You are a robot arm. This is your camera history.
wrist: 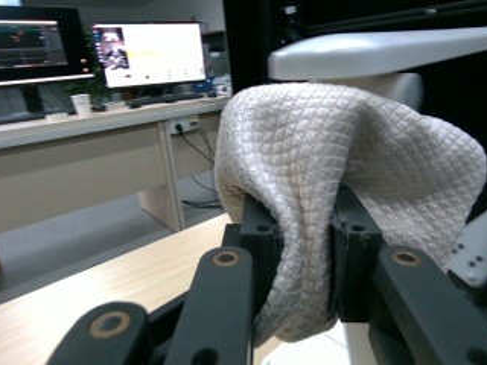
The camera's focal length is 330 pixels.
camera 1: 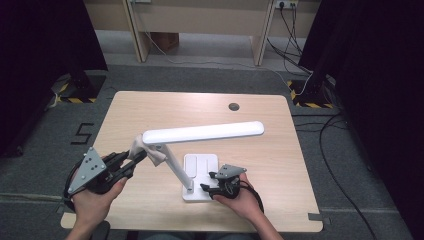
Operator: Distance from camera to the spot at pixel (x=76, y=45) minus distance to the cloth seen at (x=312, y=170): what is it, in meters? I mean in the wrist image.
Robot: ~1.71 m
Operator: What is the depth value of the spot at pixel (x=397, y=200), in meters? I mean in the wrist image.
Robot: ~0.10 m
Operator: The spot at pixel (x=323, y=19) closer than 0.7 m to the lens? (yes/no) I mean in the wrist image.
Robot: no
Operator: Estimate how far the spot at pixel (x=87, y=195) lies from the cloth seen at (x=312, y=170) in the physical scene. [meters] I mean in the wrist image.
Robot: ~1.74 m
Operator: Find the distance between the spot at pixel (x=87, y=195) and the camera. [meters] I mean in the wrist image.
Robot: ~1.65 m
